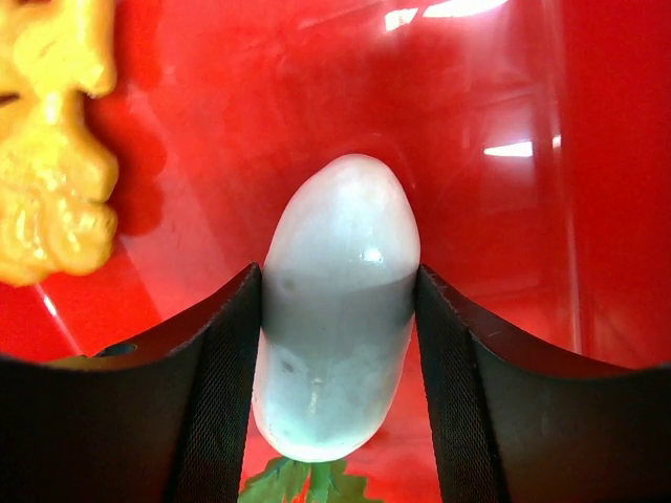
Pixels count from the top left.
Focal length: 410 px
Please tell me the depth of pixel <393, 314> as seen from the camera. (in centimeters)
Answer:
12.3 cm
Please tell me the depth of pixel <304, 101> as seen from the camera. (in centimeters)
Answer:
13.0 cm
Please tell me the depth of pixel <314, 417> as seen from the camera. (in centimeters)
Answer:
12.8 cm
Please tell me the depth of pixel <614, 270> as seen from the camera. (in centimeters)
Answer:
12.2 cm
Please tell me the depth of pixel <463, 482> as seen from the camera. (in centimeters)
Answer:
8.4 cm
Please tell me the depth of pixel <377, 43> as seen from the camera. (in centimeters)
Answer:
11.8 cm
Please tell me the depth of pixel <480, 321> as seen from the camera. (in centimeters)
Answer:
8.7 cm
